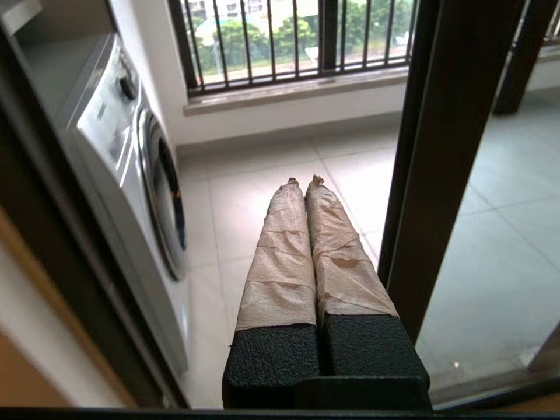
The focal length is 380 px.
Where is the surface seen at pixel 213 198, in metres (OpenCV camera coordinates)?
(-0.366, -0.061, 2.073)

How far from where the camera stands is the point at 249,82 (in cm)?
242.8

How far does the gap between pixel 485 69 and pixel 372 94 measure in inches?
85.48

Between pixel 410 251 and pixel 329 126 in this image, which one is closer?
pixel 410 251

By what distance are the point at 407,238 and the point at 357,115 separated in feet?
6.94

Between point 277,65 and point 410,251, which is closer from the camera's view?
point 410,251

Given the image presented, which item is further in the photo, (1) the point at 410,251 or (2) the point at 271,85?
(2) the point at 271,85

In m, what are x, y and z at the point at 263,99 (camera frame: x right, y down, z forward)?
(-0.103, -0.682, 2.346)

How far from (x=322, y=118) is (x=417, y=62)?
211.7 cm

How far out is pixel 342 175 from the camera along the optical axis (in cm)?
212.6

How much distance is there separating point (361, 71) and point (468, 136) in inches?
87.56

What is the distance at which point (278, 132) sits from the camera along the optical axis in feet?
8.24

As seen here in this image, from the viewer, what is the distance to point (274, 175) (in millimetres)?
2181

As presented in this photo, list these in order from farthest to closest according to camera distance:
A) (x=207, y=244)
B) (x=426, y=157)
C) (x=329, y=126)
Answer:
(x=329, y=126)
(x=207, y=244)
(x=426, y=157)

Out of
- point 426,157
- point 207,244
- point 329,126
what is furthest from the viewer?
point 329,126

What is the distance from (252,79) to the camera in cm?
242.1

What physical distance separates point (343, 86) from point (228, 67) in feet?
2.38

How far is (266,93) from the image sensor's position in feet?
7.70

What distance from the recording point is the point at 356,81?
2367 millimetres

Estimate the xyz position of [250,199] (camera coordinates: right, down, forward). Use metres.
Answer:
(-0.159, -0.057, 2.049)

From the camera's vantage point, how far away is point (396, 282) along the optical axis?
0.60 meters

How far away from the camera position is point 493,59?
1.232 feet

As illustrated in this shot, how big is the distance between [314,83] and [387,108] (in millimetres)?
520
